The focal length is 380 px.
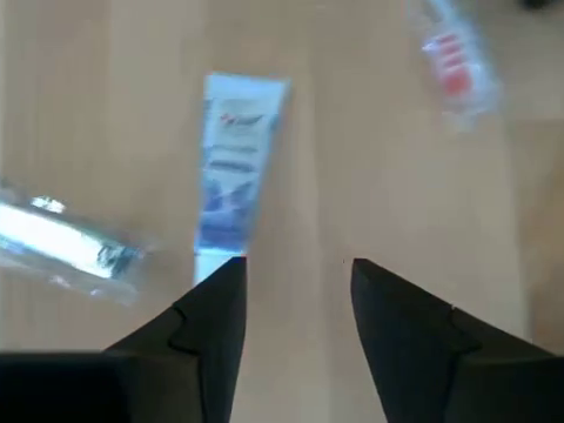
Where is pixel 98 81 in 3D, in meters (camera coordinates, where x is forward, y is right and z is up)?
(0.172, -0.085, 0.060)

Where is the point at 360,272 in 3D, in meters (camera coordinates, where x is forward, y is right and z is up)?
(0.099, 0.020, -0.016)

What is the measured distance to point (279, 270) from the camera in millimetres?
170

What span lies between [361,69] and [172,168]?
10.1 cm

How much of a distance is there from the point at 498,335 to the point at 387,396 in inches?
1.17

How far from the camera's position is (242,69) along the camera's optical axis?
17.8 centimetres

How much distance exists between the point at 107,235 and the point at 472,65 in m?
0.184

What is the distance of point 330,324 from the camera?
0.556 ft

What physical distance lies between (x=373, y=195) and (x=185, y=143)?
89 millimetres

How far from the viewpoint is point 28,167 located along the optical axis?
0.166m

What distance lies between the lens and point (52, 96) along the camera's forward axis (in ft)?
0.556

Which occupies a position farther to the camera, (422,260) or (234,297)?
(422,260)

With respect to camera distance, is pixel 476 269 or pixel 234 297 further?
pixel 476 269

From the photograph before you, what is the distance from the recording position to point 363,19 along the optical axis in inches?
7.29

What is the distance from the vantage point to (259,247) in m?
0.170

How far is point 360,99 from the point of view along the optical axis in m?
0.181

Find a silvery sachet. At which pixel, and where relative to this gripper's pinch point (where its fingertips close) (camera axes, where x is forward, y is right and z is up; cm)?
(40,240), offset (4.6, -10.8, 0.6)

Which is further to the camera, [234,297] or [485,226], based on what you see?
[485,226]
